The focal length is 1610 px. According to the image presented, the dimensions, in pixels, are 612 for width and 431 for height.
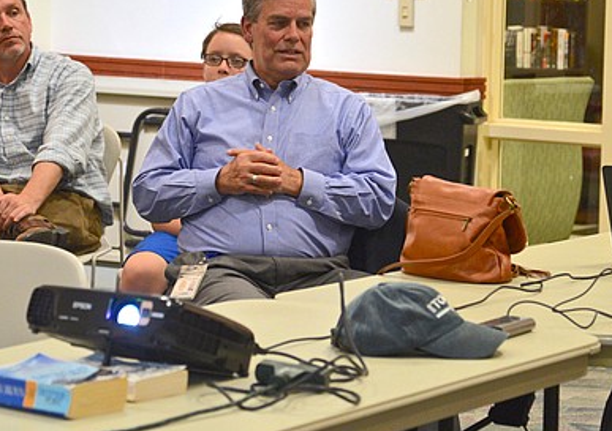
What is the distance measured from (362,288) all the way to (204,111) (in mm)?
1189

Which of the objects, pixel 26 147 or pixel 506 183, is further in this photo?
pixel 506 183

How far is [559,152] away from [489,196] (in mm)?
3313

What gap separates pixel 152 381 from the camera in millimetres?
2480

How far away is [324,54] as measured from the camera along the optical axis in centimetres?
707

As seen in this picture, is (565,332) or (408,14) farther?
(408,14)

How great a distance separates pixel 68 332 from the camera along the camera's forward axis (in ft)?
8.50

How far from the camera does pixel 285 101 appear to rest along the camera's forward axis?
452 cm

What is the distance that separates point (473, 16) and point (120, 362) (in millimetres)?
4481

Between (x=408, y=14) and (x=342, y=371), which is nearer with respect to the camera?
(x=342, y=371)

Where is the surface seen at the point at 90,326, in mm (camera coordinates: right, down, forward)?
(-342, 176, 2562)

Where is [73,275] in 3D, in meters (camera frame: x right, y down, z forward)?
(-0.49, 0.13, 3.40)

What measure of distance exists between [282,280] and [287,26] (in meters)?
0.74

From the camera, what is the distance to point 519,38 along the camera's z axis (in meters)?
6.95

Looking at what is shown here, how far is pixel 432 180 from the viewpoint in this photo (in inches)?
145

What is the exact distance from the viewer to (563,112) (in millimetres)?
6894

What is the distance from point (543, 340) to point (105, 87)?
15.7 feet

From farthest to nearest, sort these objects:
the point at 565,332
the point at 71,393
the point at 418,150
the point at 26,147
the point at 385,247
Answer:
the point at 418,150
the point at 26,147
the point at 385,247
the point at 565,332
the point at 71,393

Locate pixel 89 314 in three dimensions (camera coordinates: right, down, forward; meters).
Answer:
(-0.35, 0.16, 2.57)

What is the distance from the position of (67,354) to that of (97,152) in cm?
299

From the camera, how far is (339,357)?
2.81m

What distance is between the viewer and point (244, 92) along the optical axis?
454cm

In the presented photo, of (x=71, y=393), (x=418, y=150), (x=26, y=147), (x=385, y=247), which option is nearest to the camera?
(x=71, y=393)
